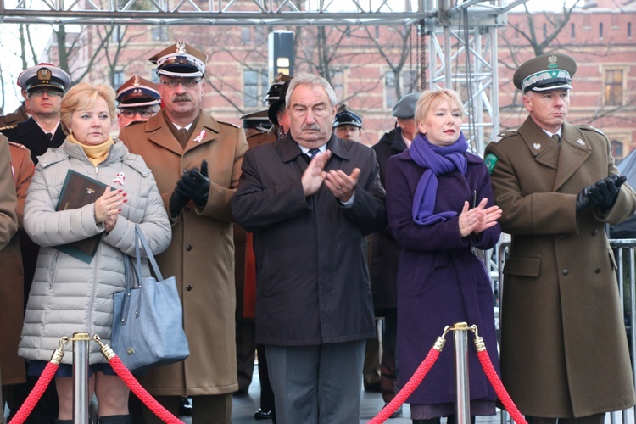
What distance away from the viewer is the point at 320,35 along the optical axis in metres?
46.1

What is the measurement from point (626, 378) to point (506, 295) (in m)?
0.78

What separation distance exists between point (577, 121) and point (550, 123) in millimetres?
63414

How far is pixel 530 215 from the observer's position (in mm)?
8583

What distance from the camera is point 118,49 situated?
1660 inches

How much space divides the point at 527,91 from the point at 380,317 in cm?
302

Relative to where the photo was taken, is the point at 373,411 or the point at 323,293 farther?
the point at 373,411

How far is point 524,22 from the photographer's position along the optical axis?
230 feet

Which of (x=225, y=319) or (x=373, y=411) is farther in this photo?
(x=373, y=411)

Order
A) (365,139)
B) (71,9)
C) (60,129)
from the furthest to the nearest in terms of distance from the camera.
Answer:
(365,139) > (71,9) > (60,129)

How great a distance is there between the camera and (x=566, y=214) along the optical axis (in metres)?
8.49

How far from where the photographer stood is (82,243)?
8.13m

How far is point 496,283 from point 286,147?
42.3ft

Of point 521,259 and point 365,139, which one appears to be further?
point 365,139

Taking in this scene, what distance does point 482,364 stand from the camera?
7629mm

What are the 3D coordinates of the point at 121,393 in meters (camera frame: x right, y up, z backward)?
(-0.97, -0.90, -8.24)

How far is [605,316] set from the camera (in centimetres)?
881

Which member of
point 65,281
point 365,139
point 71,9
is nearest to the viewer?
point 65,281

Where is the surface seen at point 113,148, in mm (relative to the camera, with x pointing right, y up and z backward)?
(-1044, 322, -8494)

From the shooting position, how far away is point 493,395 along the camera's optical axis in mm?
8120

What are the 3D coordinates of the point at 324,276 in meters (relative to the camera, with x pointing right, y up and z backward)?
(0.03, -0.32, -8.24)

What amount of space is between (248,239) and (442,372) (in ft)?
14.0

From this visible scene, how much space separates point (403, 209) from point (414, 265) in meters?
0.29
